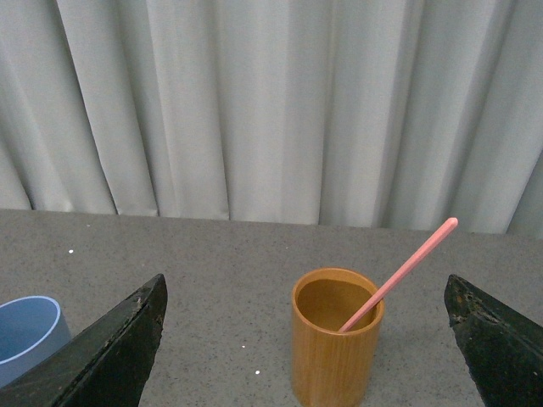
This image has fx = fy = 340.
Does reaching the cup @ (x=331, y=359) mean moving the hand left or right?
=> I'd say right.
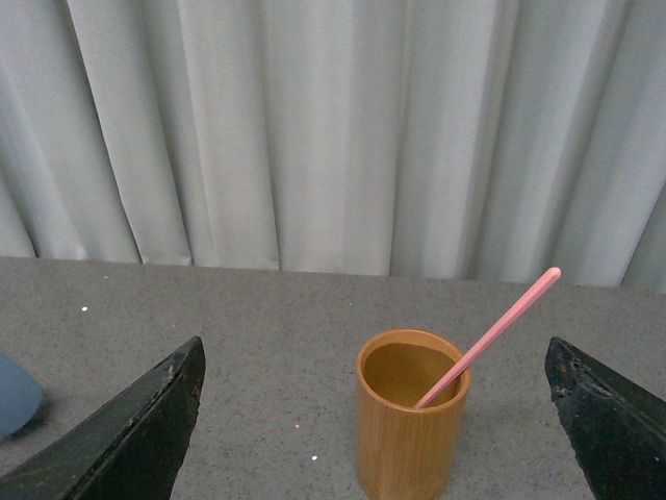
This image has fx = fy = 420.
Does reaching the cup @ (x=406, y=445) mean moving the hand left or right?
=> I'd say right.
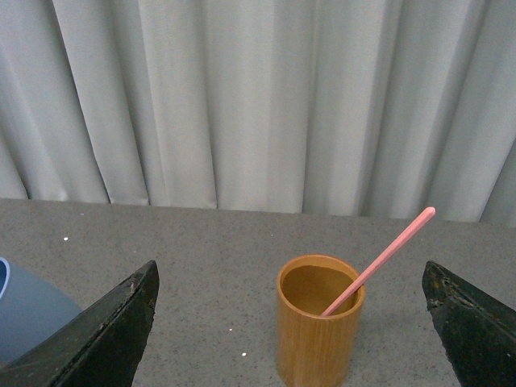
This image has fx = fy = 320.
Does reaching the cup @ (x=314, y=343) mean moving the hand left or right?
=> I'd say right.
